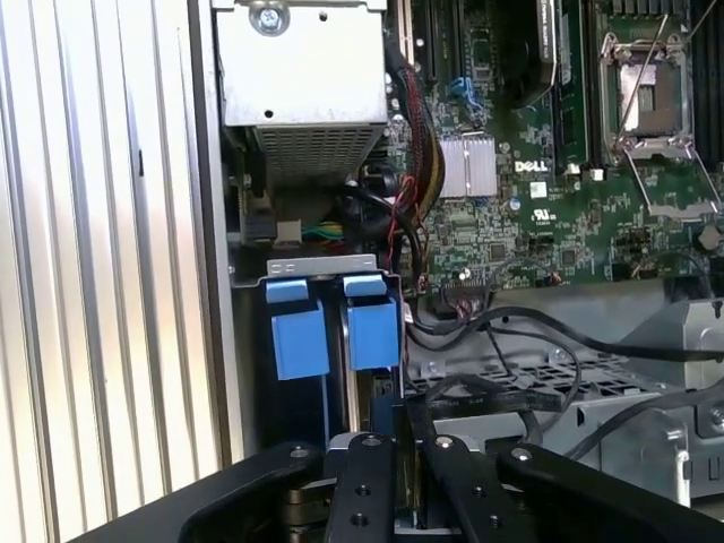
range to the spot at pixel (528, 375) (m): 0.325
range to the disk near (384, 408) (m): 0.191
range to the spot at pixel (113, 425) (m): 0.317
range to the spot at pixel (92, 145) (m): 0.312
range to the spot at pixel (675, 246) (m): 0.359
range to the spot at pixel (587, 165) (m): 0.332
